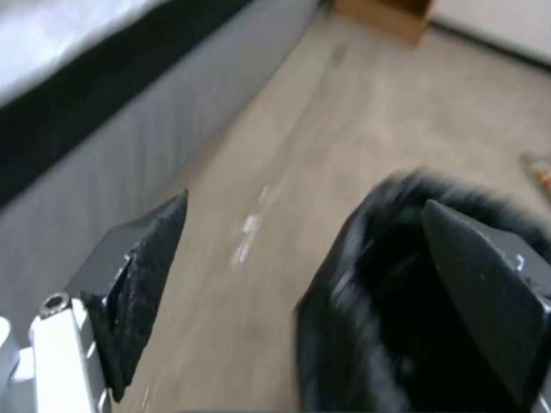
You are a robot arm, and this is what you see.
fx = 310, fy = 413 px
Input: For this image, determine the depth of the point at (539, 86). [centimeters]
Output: That's 134.0cm.
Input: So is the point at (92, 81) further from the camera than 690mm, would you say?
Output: no
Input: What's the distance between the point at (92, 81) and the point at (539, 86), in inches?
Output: Estimated: 67.5in.
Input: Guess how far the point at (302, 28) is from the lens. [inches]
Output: Roughly 45.1in.
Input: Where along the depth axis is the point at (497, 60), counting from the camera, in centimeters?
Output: About 142.6cm from the camera.
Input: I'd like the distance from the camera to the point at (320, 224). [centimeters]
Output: Looks like 67.1cm.
